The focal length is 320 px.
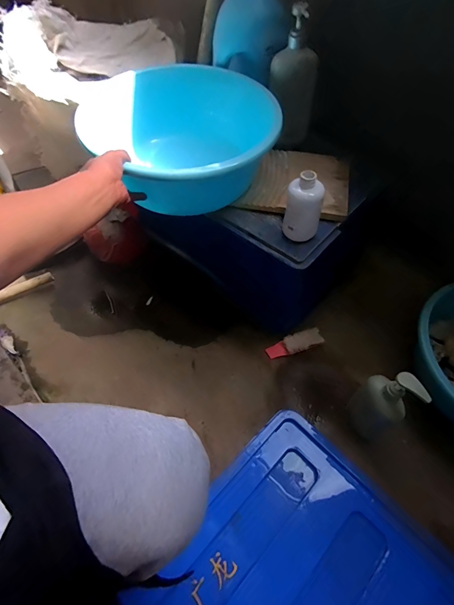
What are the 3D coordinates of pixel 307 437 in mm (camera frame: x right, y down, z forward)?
(165, 279, 669)

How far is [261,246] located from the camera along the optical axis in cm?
62.8

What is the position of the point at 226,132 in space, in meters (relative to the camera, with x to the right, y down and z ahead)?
(-0.001, -0.392, 0.749)

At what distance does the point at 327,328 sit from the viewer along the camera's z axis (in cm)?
90.8

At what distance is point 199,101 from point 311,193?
1.179 ft

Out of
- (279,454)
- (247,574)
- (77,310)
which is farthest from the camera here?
(77,310)

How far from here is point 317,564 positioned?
1.830ft

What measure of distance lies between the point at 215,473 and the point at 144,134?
0.729 m

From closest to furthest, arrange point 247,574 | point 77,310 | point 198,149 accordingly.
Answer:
point 247,574 → point 198,149 → point 77,310

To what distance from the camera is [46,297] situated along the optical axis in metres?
0.861

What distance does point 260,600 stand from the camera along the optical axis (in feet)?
1.724

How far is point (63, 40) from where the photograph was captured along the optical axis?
872mm

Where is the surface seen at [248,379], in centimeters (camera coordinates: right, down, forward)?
(4.9, 17.9, 75.0)

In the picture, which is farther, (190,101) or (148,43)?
(148,43)

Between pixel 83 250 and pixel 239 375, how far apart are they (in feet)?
1.887

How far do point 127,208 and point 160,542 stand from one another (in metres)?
0.758

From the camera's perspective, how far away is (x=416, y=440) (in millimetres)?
777

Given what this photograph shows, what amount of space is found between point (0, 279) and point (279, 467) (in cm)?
57.2

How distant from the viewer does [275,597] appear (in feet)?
1.739

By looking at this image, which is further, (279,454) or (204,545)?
(279,454)

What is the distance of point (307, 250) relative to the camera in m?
0.611

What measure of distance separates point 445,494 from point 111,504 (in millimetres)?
774

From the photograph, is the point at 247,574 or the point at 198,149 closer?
the point at 247,574
